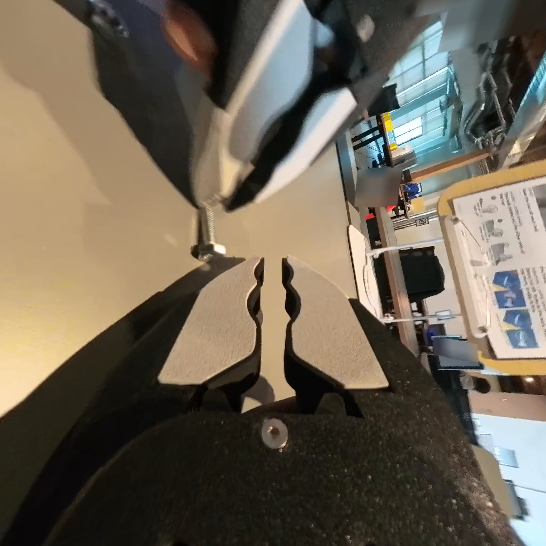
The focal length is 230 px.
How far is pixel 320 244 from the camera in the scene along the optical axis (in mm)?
289

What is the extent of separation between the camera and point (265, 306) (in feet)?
0.565

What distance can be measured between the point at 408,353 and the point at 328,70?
13.5 centimetres

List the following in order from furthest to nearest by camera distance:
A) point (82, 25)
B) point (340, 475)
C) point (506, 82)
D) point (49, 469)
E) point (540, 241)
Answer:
1. point (506, 82)
2. point (540, 241)
3. point (82, 25)
4. point (49, 469)
5. point (340, 475)

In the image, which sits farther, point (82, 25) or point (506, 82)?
point (506, 82)

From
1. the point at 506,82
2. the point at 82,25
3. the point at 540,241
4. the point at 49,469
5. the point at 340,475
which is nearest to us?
the point at 340,475

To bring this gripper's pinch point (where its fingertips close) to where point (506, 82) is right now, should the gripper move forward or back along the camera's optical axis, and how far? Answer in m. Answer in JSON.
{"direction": "forward", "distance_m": 4.320}

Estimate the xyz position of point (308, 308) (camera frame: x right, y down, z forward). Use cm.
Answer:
(1.4, 1.3, 8.6)

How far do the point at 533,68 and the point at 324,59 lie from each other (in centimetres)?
660.9

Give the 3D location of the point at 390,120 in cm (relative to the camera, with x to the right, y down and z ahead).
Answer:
(209.7, -272.2, 409.4)

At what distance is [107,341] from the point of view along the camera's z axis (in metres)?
0.087

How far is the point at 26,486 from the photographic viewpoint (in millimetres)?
64

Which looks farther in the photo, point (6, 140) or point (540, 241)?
point (540, 241)

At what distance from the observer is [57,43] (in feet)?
0.298

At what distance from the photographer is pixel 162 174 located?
11.9 cm

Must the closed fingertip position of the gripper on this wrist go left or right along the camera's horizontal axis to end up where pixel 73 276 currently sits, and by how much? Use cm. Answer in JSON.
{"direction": "left", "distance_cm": 7.1}

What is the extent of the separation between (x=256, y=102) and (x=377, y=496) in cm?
12.3

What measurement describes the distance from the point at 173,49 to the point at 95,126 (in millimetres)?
90

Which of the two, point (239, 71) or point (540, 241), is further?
point (540, 241)

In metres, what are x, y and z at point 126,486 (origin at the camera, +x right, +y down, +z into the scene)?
(-0.026, 0.038, 0.041)

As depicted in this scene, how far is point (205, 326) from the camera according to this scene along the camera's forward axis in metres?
0.079

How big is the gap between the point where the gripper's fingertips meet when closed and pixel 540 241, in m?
0.490

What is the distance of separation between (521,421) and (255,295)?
762.4 centimetres

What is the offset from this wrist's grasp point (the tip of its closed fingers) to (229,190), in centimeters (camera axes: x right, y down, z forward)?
(-2.3, -3.3, -2.1)

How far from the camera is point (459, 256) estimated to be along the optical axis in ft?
1.316

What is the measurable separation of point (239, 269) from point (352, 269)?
323mm

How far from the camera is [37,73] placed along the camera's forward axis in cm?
8.4
